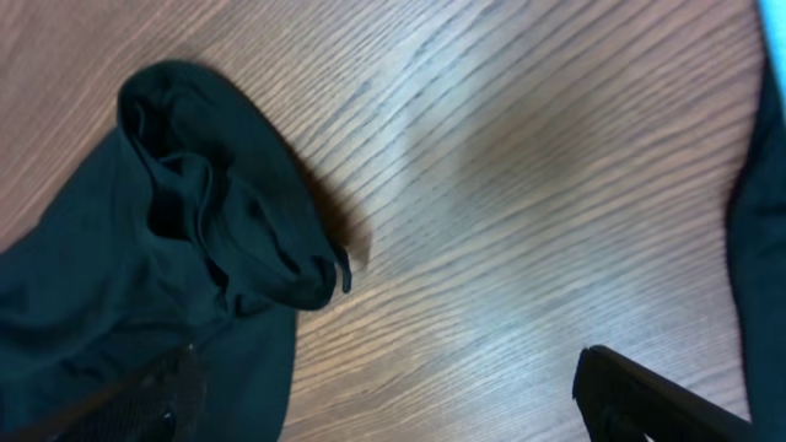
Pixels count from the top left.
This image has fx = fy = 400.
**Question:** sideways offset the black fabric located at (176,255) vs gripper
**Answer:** Measured left/right from the fingertips, the black fabric located at (176,255) sits 0.152m to the left.

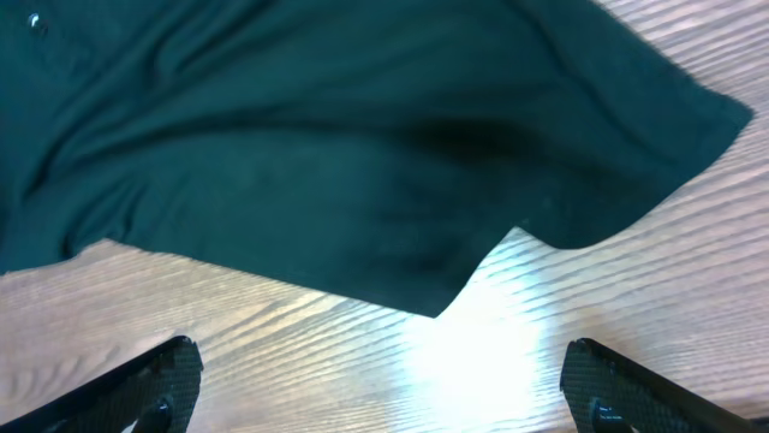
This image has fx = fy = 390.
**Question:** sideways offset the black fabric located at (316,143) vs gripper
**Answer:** Measured left/right from the fingertips, the black fabric located at (316,143) sits 0.045m to the left.

